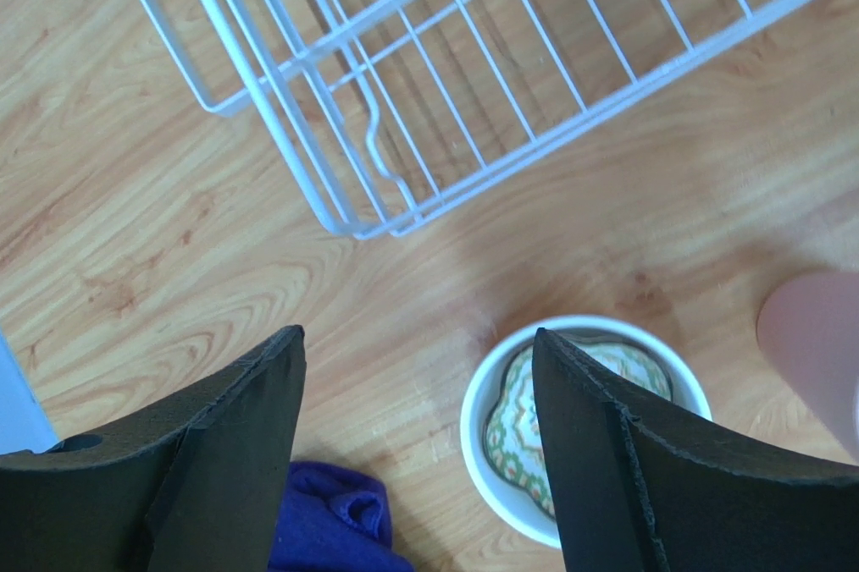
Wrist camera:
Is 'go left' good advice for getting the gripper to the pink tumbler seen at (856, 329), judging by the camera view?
No
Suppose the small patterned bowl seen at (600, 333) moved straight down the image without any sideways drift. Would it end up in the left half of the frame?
No
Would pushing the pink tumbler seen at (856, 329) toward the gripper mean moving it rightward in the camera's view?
No
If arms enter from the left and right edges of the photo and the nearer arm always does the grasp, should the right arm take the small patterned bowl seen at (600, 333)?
Yes
